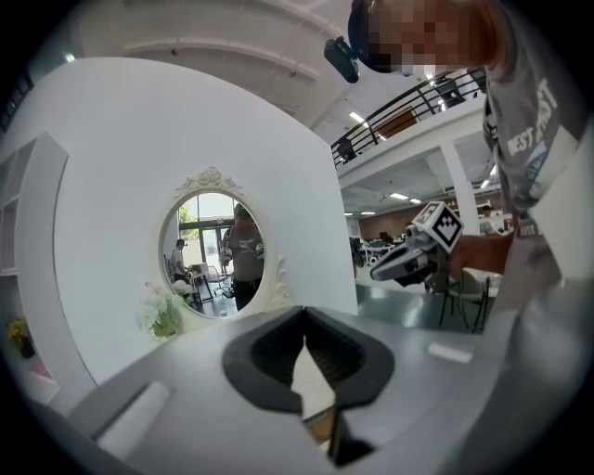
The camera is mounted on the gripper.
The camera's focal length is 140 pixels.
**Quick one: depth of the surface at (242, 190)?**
62.6 cm

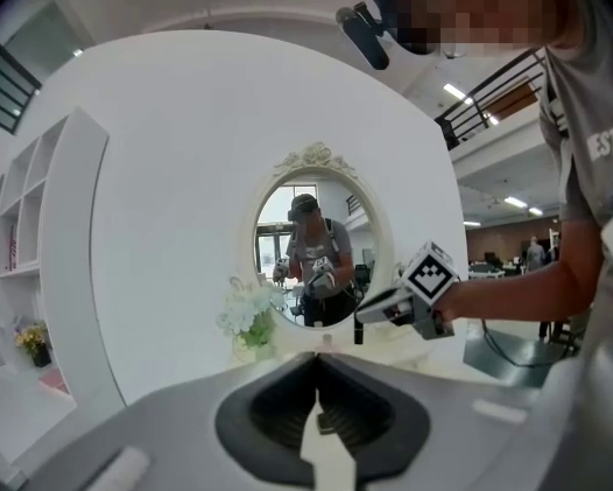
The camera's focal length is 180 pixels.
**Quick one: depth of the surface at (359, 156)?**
69.0 cm

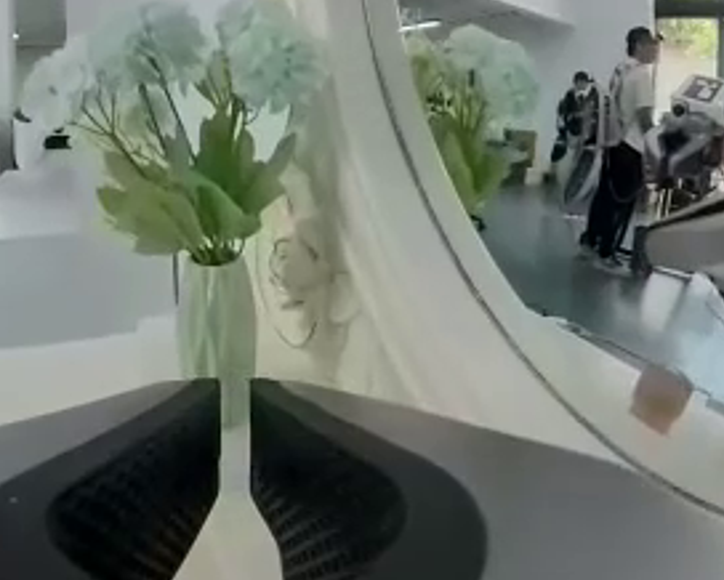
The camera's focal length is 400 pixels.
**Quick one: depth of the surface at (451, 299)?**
23.0 cm

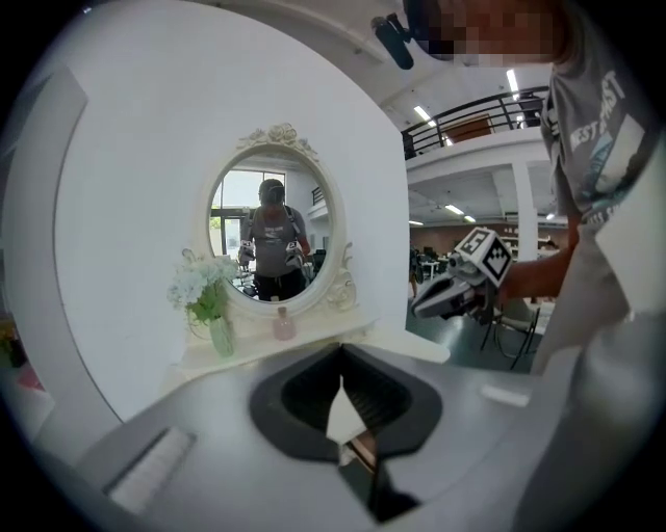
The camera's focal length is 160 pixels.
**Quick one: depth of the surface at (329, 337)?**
52.8 cm

